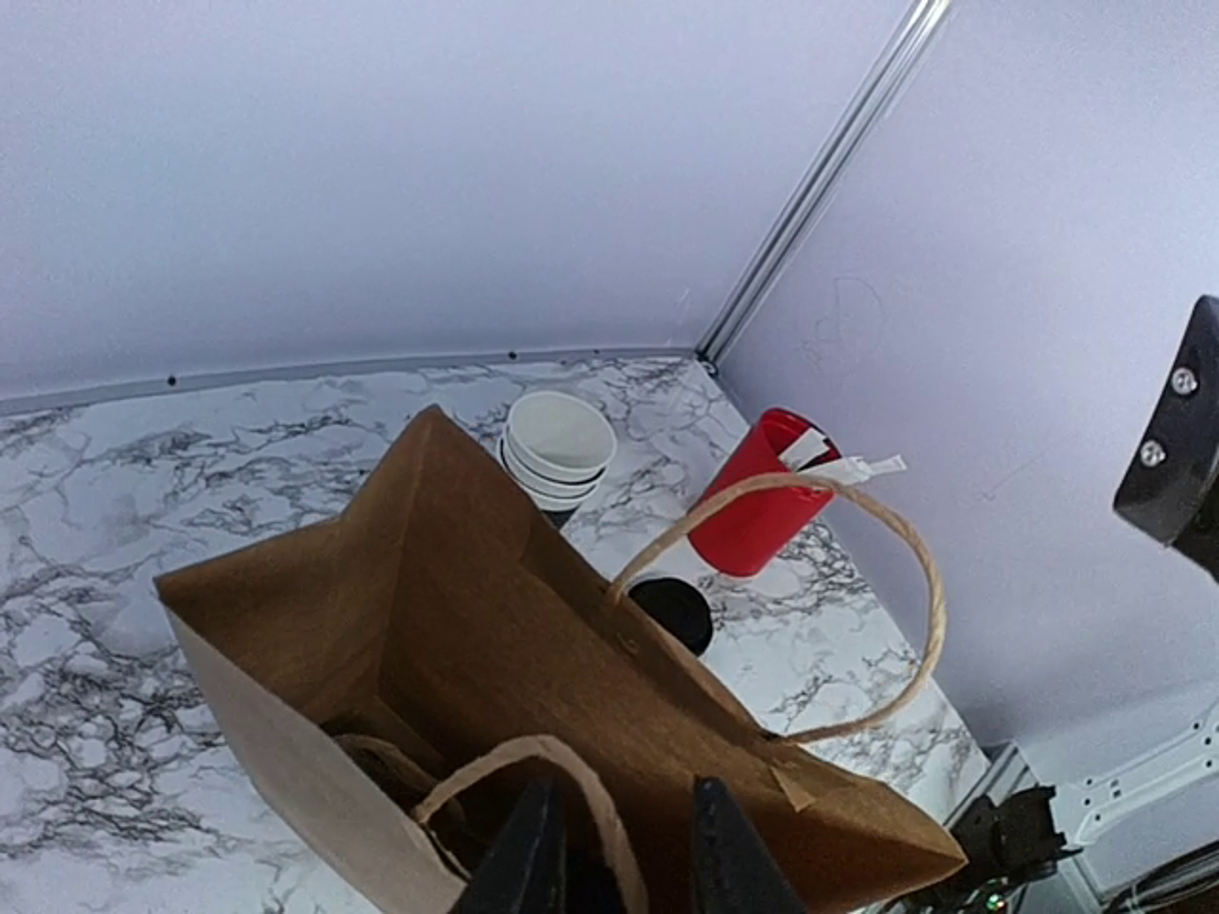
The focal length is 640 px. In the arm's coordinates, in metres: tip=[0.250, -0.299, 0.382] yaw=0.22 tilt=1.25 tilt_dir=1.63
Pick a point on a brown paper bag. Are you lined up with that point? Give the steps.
Brown paper bag: pixel (433, 619)
Spot straight below the gripper: below the picture
Offset right in the picture ~ -0.018 m
Offset up in the picture ~ 0.136 m
Picture right, in the arm's axes = (cos(yaw), sin(yaw)) = (cos(0.22), sin(0.22)) = (0.976, 0.218)
Picture up, in the arm's axes = (-sin(yaw), cos(yaw)) = (-0.218, 0.976)
Move = offset right * picture right + offset up * picture up = -0.018 * (0.976, 0.218) + 0.136 * (-0.218, 0.976) = (-0.047, 0.129) m
Target = tip + move = (0.250, -0.299) + (-0.047, 0.129) = (0.203, -0.170) m
Length of the move = sqrt((-0.047)**2 + 0.129**2) = 0.137 m
Lined up (within 0.02 m)? 0.137 >= 0.02, so no
